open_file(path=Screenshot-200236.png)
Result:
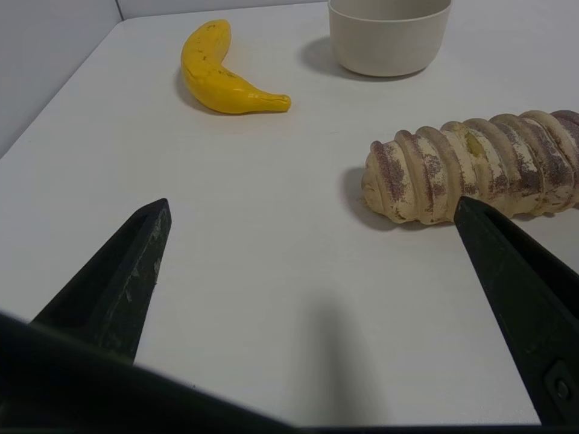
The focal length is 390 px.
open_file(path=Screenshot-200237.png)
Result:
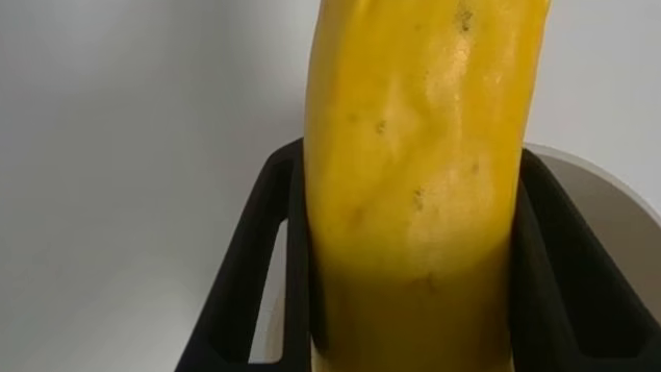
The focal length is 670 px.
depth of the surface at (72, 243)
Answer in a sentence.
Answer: The image puts the surface at (72, 243) at a depth of 0.231 m.
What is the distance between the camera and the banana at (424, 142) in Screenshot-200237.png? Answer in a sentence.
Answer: The z-distance from the camera to the banana at (424, 142) in Screenshot-200237.png is 0.091 m.
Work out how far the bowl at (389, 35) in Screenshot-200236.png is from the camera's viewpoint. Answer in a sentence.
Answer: The z-distance from the camera to the bowl at (389, 35) in Screenshot-200236.png is 0.330 m.
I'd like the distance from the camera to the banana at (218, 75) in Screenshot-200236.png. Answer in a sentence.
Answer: The camera is separated from the banana at (218, 75) in Screenshot-200236.png by 0.331 m.
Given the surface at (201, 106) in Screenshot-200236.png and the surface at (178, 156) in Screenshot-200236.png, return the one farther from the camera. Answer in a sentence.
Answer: Measured from the camera, the farther of the surface at (201, 106) in Screenshot-200236.png and the surface at (178, 156) in Screenshot-200236.png is the surface at (201, 106) in Screenshot-200236.png.
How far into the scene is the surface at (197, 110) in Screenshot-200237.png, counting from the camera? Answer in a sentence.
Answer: From the lens, the surface at (197, 110) in Screenshot-200237.png is about 0.233 m away.
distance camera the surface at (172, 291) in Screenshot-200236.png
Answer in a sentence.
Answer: The camera sees the surface at (172, 291) in Screenshot-200236.png at a depth of 0.218 m.
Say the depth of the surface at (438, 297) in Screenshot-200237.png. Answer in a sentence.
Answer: The camera sees the surface at (438, 297) in Screenshot-200237.png at a depth of 0.096 m.
